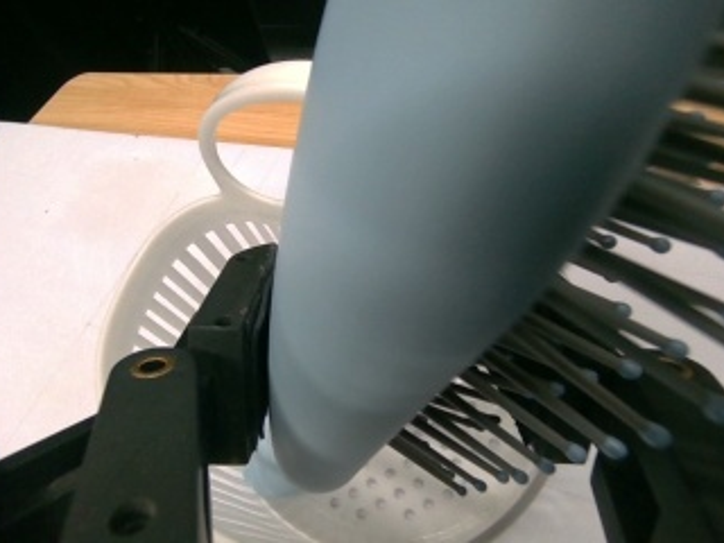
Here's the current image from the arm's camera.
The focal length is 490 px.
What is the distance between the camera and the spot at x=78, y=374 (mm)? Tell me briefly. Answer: The range from the camera to the spot at x=78, y=374 is 263 mm.
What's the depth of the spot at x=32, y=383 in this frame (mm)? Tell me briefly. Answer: In camera coordinates, the spot at x=32, y=383 has a depth of 268 mm.
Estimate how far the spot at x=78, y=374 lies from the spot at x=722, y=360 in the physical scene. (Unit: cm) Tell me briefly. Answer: The distance from the spot at x=722, y=360 to the spot at x=78, y=374 is 30.3 cm.
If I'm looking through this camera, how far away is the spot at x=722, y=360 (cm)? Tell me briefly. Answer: The range from the camera to the spot at x=722, y=360 is 19.1 cm.
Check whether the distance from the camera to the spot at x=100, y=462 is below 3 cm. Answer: nope
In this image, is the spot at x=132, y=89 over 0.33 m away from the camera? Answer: yep
